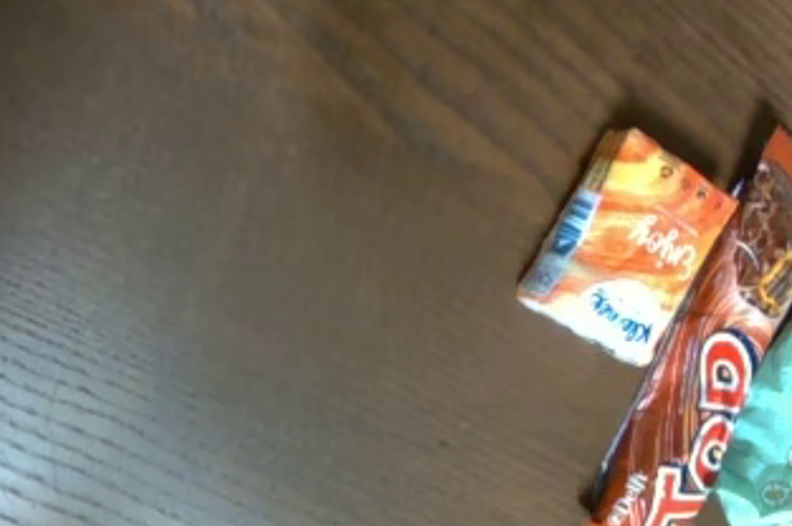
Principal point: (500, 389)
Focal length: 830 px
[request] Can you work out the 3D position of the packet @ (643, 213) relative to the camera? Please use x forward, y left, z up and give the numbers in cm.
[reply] (29.4, -5.1, 6.3)
